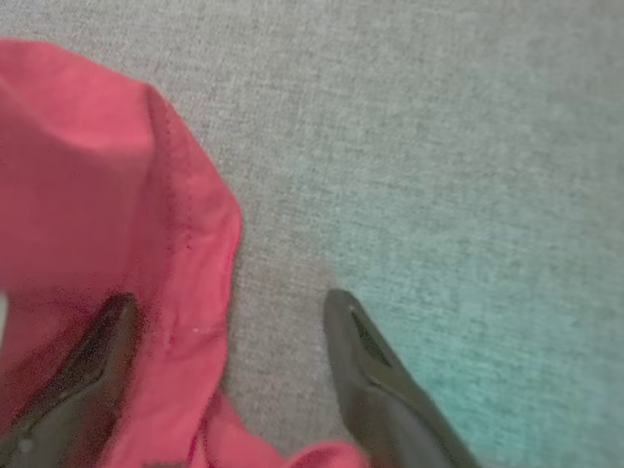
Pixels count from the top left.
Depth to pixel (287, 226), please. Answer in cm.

11.0 cm.

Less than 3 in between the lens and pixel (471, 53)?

No.

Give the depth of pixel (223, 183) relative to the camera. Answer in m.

0.111 m.

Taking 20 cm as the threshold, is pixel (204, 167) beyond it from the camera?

No.

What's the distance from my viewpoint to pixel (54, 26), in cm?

13.2 cm.

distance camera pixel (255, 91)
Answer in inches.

4.9 in.

